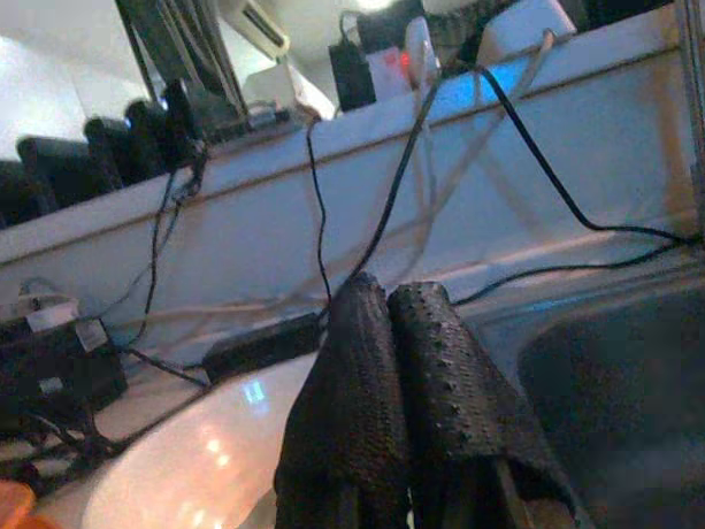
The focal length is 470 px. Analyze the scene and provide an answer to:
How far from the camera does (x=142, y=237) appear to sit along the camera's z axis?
56.0 cm

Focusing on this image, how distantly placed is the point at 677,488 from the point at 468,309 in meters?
0.234

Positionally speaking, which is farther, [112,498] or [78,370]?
[78,370]

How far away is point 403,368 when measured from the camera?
7.3 cm

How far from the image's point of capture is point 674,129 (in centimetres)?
46.4

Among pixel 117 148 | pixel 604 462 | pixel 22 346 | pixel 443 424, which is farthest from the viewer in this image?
pixel 117 148

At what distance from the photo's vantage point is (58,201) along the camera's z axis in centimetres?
60.5

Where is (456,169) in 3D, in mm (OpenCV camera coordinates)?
(110, -101, 494)

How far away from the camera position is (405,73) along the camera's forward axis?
52.4cm

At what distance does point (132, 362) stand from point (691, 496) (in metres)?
0.600

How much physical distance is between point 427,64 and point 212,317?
378mm

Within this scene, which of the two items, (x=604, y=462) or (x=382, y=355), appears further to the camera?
(x=604, y=462)

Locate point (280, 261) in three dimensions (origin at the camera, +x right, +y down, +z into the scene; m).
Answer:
(-0.084, -0.003, 0.538)

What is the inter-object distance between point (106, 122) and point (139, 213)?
161 mm

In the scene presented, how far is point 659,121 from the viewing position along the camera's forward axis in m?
0.463

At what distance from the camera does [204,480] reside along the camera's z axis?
23.4 centimetres

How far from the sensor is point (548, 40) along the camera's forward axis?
0.425 metres

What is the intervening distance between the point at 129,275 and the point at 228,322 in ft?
0.454

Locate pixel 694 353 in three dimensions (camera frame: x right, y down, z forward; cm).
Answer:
(30.3, 7.9, 40.7)

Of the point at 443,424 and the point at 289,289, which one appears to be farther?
the point at 289,289

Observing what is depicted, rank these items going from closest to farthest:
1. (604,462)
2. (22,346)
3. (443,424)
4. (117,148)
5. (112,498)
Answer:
(443,424) < (112,498) < (604,462) < (22,346) < (117,148)

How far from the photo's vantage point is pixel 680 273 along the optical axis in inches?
16.74
